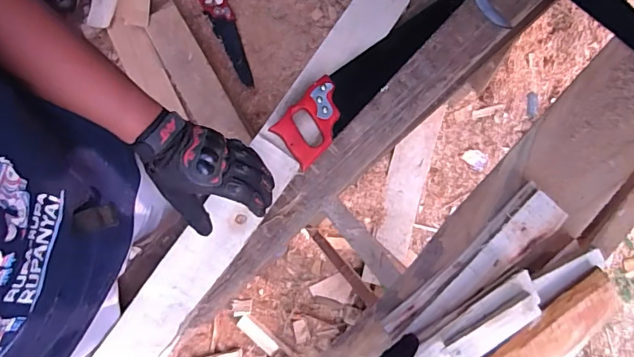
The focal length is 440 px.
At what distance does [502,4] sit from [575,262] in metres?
0.462

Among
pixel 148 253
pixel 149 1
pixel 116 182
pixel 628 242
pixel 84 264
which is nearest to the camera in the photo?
pixel 84 264

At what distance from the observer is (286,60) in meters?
1.453

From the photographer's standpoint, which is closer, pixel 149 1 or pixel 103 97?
pixel 103 97

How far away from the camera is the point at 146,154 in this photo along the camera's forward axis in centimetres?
53.8

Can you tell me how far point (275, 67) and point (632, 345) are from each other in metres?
1.820

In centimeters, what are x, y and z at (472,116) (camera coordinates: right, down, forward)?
(52.0, -20.7, 144.0)

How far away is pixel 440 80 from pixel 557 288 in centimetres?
37.5

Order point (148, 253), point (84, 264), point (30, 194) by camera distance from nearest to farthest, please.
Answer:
point (30, 194) < point (84, 264) < point (148, 253)

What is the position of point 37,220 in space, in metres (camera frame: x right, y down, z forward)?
(-0.219, 0.032, 0.368)

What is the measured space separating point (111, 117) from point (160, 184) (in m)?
0.098

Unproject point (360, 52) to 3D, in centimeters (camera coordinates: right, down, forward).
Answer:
(7.6, -21.8, 75.2)

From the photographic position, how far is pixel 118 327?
2.263ft

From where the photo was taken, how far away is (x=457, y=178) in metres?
1.494

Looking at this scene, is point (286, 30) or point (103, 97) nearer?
point (103, 97)

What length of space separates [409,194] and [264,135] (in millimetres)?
811

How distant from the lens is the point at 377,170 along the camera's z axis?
1392 mm

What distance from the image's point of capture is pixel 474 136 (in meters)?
1.454

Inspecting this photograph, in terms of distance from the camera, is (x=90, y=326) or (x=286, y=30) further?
(x=286, y=30)

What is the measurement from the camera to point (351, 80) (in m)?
0.752

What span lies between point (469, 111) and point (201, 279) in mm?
1072

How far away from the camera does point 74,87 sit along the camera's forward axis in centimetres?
46.6

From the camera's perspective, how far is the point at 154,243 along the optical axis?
0.739 meters
